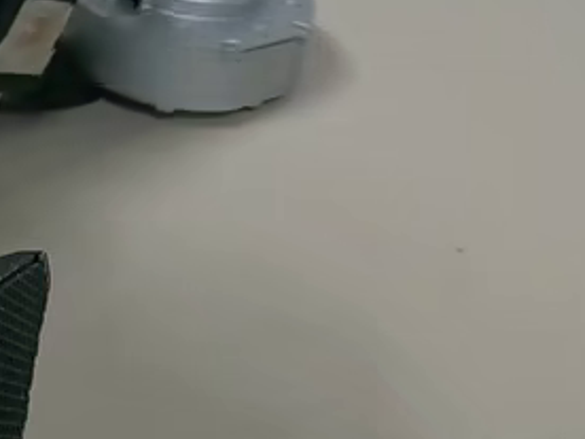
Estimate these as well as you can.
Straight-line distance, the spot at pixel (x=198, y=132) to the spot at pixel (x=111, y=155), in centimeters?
3.2 centimeters
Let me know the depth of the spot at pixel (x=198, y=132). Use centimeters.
28.8 centimeters
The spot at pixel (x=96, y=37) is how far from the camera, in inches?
11.3 inches
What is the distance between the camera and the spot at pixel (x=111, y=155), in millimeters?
275 millimeters
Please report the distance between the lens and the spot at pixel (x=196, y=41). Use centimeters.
27.6 centimeters
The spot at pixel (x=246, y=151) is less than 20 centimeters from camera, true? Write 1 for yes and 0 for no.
0
